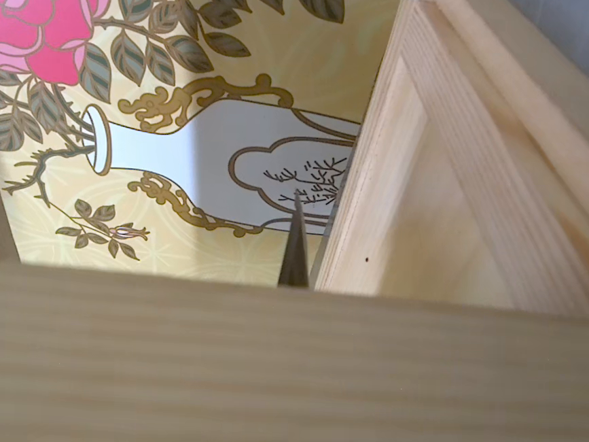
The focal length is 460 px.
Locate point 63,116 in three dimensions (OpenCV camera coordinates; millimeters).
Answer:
(-185, -77, 356)

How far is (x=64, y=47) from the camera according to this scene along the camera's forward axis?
0.320 metres

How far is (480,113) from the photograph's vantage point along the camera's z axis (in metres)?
0.126

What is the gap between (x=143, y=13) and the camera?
0.308 metres

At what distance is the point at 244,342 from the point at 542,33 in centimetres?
13.9

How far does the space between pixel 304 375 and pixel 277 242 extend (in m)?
0.413

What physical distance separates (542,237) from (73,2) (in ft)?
1.032

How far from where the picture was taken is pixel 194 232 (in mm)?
447

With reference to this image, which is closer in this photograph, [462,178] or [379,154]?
[462,178]

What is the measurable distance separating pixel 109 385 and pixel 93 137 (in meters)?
0.371

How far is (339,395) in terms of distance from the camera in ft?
0.147

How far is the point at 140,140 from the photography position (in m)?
0.374

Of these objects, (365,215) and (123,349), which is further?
(365,215)

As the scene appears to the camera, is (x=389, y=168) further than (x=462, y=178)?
Yes

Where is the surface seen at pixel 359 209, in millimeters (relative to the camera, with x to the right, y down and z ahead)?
(31, -5, 228)

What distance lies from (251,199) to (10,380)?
38.4 centimetres

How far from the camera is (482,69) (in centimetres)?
13.5

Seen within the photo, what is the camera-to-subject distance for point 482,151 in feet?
0.403

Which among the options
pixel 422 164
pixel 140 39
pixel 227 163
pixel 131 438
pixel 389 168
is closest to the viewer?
pixel 131 438

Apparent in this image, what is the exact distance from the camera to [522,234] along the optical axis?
10.3cm

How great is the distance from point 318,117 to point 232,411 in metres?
0.336

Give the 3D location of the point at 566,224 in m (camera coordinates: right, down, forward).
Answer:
(0.051, 0.001, 0.092)

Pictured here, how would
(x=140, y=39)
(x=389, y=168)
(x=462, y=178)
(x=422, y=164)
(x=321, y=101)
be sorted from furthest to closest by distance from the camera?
(x=321, y=101), (x=140, y=39), (x=389, y=168), (x=422, y=164), (x=462, y=178)
